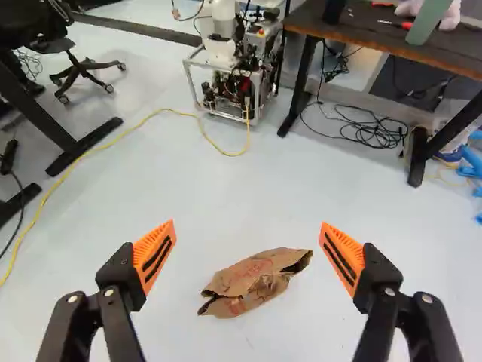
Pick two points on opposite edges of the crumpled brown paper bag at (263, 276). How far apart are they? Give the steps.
True size ≈ 33.9 cm
Edge pixels: (211, 301), (313, 253)
Size in pixels = √((313 - 211)² + (301 - 253)²) = 113 px
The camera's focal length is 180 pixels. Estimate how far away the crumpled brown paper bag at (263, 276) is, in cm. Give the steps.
Distance from the camera = focal length × true size / size in pixels = 180 × 33.9 / 113 = 54.0 cm
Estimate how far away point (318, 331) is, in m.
0.713
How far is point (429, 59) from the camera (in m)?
0.645
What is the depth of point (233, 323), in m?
0.726
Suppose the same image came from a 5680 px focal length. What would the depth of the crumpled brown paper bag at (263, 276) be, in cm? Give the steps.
Distance from the camera = focal length × true size / size in pixels = 5680 × 33.9 / 113 = 1704.0 cm
